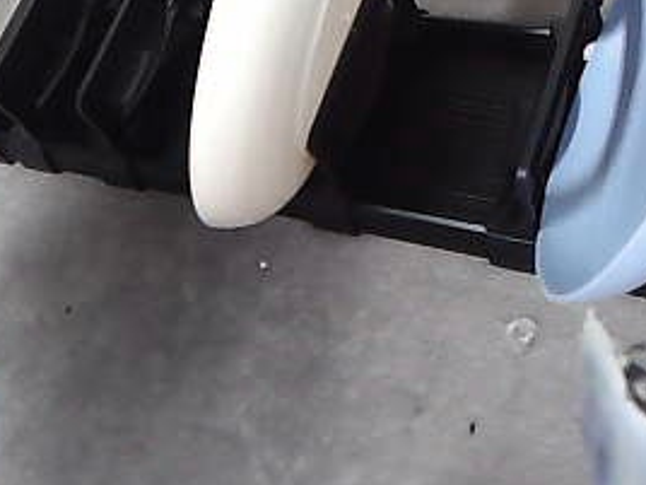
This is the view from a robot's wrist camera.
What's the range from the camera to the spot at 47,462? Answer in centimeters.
Around 51.2 cm.
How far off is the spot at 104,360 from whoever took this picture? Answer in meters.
Around 0.526 m.
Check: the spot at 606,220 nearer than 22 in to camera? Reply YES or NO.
YES.
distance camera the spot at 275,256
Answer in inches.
Around 20.4 in.
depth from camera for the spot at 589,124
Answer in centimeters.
Around 46.8 cm.
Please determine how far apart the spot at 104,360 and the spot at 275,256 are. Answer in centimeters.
Around 9.7 cm.
